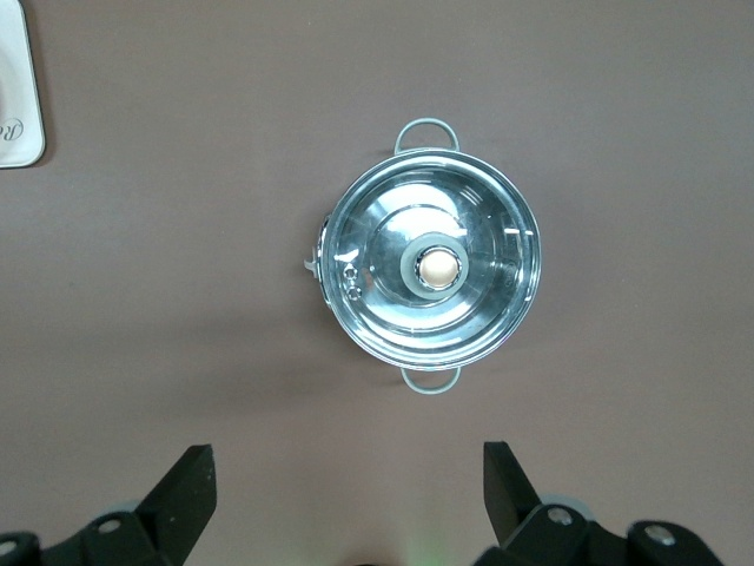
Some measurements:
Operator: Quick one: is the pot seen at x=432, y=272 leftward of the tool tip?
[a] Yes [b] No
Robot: [b]
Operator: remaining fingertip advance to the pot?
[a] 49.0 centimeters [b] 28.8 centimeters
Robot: [b]
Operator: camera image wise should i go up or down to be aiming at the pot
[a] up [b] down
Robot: [a]
